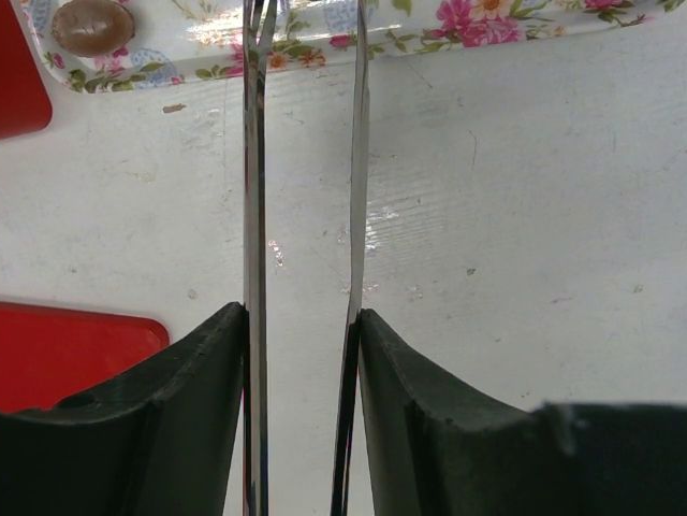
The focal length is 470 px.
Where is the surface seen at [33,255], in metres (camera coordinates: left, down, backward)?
(0.194, -0.002, -0.278)

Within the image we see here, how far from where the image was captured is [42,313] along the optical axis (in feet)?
0.948

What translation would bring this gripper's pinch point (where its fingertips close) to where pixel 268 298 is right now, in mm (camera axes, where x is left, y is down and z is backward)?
(32, 6, -134)

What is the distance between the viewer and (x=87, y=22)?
20.4 centimetres

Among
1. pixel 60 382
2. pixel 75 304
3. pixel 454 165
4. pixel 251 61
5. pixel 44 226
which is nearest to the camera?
pixel 251 61

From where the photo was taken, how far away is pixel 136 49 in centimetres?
22.6

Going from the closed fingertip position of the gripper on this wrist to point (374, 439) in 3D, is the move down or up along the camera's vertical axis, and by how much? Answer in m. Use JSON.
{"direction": "down", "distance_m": 0.022}

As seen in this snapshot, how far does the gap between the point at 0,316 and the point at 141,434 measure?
0.306 metres

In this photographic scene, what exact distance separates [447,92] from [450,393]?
0.616 ft

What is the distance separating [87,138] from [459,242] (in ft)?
0.704

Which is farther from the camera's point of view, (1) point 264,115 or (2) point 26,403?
(2) point 26,403

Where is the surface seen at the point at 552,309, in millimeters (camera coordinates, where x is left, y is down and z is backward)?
(-122, 30, -277)

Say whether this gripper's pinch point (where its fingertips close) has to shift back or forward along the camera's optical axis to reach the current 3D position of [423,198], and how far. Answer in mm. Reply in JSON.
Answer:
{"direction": "forward", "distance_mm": 106}

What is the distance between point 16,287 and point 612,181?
35.8cm

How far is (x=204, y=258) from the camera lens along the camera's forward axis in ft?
0.898

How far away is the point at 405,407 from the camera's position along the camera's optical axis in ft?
0.241

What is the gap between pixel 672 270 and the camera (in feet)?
0.867

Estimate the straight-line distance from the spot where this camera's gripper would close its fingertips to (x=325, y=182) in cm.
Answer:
12.0

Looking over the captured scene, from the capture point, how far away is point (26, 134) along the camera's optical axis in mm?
249

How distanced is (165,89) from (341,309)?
6.17 inches

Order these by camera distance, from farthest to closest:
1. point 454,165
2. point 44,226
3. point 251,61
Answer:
point 44,226, point 454,165, point 251,61

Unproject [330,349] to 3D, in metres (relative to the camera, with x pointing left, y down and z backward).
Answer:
(0.009, 0.058, -0.295)

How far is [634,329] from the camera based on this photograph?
11.03 inches

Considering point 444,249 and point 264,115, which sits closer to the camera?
point 264,115

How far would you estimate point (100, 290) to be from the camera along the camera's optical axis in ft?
0.937

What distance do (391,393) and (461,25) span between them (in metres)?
0.192
